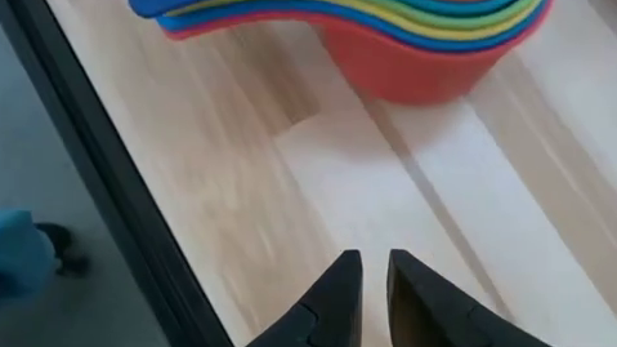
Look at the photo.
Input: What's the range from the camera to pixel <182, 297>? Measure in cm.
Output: 16.4 cm
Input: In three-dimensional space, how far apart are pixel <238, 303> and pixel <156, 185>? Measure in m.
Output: 0.060 m
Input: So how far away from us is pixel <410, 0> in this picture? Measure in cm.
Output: 13.3 cm
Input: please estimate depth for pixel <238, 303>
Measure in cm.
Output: 16.4 cm
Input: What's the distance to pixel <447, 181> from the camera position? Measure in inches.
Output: 7.0 in
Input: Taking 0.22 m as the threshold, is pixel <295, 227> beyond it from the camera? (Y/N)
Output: N
